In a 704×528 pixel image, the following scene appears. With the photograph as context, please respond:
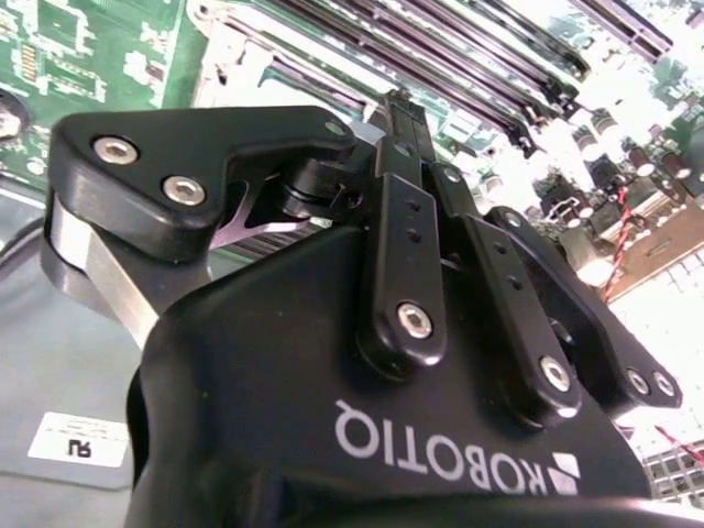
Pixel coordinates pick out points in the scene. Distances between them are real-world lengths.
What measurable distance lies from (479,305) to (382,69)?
0.116 meters

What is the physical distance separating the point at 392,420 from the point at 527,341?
2.8 centimetres

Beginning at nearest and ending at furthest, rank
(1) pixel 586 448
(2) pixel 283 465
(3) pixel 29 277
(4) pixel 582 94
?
(2) pixel 283 465 → (1) pixel 586 448 → (4) pixel 582 94 → (3) pixel 29 277

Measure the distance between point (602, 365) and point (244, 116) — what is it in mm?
91

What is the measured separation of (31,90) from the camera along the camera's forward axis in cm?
17.5

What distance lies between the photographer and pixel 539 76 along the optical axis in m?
0.160

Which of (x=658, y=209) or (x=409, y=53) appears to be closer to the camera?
(x=409, y=53)

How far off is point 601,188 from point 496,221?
0.106 meters

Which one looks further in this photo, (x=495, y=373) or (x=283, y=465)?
(x=495, y=373)

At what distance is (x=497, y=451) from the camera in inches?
2.38

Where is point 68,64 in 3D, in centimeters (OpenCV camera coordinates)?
(-10.9, -7.6, 16.6)

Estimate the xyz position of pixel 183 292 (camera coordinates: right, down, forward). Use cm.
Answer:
(-2.7, 0.5, 7.1)

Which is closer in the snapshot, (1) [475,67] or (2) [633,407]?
(2) [633,407]

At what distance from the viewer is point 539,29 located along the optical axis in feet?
0.496

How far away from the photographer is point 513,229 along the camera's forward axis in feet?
0.358

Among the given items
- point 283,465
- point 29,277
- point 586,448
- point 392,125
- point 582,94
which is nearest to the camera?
point 283,465

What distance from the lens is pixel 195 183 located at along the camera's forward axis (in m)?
0.074

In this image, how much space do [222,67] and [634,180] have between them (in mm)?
182

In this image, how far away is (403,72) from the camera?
161mm

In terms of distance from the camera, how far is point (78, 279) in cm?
8.5

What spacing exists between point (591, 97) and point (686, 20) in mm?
40

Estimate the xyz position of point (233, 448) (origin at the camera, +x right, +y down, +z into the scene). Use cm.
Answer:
(-1.2, 1.9, 4.6)

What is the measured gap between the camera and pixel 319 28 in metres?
0.152
